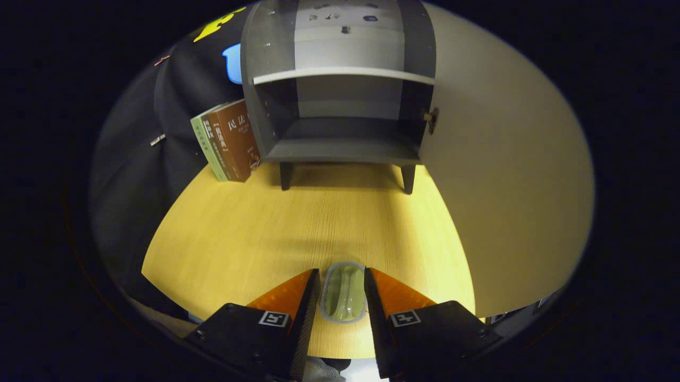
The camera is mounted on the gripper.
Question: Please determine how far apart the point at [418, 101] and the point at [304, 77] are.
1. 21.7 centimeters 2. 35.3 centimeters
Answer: 2

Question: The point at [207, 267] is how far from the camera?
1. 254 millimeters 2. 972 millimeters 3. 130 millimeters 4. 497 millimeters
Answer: 1

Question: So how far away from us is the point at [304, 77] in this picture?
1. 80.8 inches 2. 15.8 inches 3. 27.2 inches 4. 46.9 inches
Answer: 2

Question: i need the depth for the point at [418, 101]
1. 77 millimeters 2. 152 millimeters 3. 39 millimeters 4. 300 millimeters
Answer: 4

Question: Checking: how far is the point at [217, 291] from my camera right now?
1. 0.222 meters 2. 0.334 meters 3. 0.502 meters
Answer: 1

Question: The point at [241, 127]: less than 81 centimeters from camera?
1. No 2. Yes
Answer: 2

